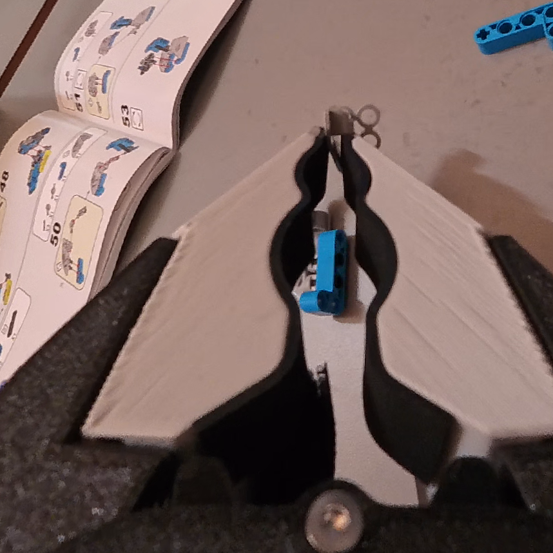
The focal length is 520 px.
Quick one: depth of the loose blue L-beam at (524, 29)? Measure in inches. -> 6
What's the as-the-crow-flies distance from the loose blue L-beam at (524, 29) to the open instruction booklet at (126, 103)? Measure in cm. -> 21
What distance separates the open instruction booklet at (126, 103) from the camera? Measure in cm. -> 29
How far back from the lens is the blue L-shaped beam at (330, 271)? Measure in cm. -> 19
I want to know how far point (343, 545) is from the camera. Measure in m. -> 0.06
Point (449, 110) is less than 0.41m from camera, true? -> Yes.
